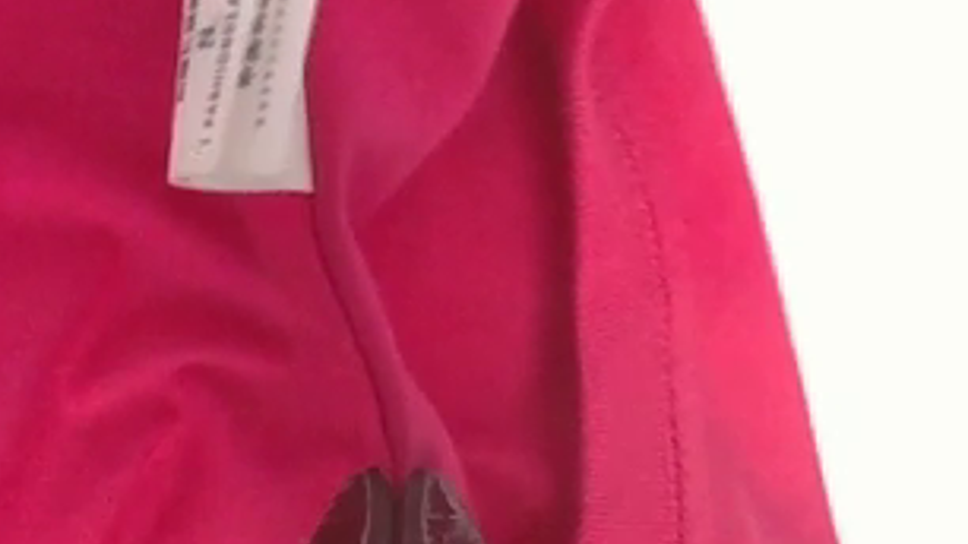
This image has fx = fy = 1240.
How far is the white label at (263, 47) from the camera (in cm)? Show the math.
True size ≈ 1.7 cm
Endpoints: (182, 40), (308, 52)
Size in pixels = √((308 − 182)² + (52 − 40)²) = 127 px
Depth = focal length × true size / size in pixels = 1240 × 1.7 / 127 = 16.6 cm
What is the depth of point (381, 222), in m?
0.17
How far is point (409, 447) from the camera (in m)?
0.17
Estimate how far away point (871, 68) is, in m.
0.17
